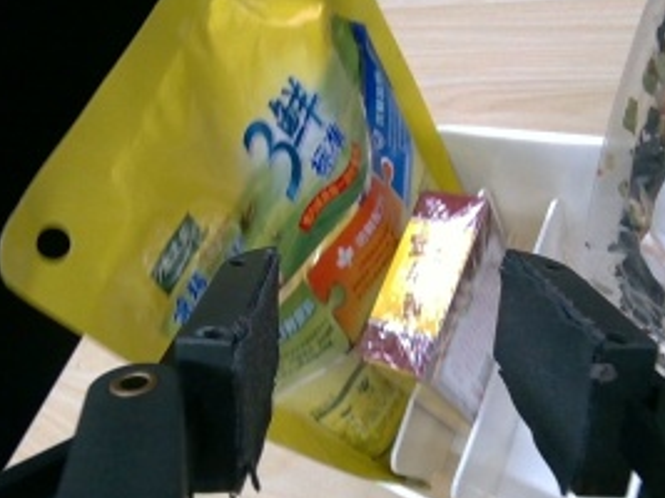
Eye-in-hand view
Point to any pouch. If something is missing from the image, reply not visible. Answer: (245, 138)
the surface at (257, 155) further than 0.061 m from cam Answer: Yep
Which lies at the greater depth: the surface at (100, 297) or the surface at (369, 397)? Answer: The surface at (369, 397)
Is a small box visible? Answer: Yep
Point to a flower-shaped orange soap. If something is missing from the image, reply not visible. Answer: not visible
